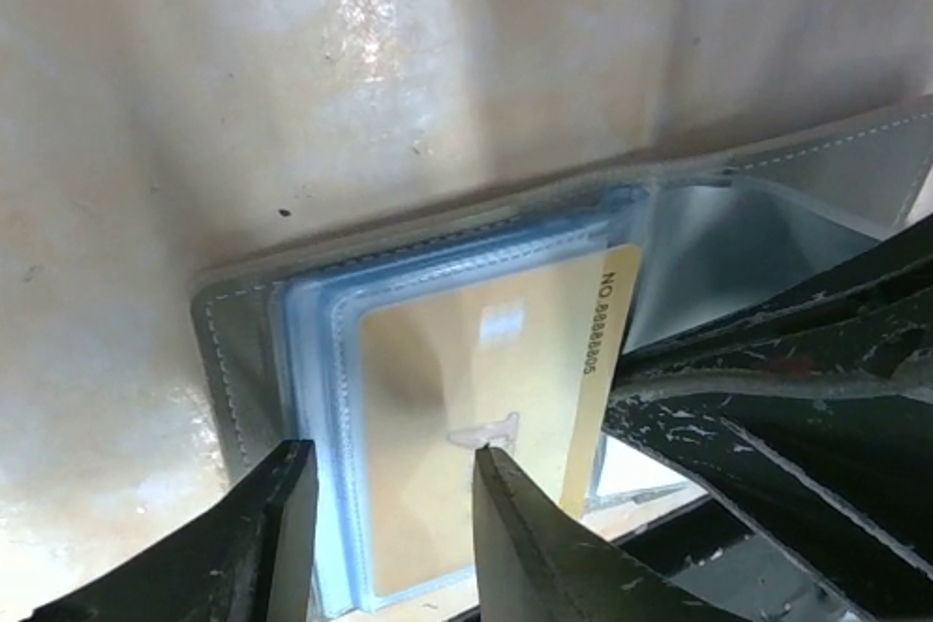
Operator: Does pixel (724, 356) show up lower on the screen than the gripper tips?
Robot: no
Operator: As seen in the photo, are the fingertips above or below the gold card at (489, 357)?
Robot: below
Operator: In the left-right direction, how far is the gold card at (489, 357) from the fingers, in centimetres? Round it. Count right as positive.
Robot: +2
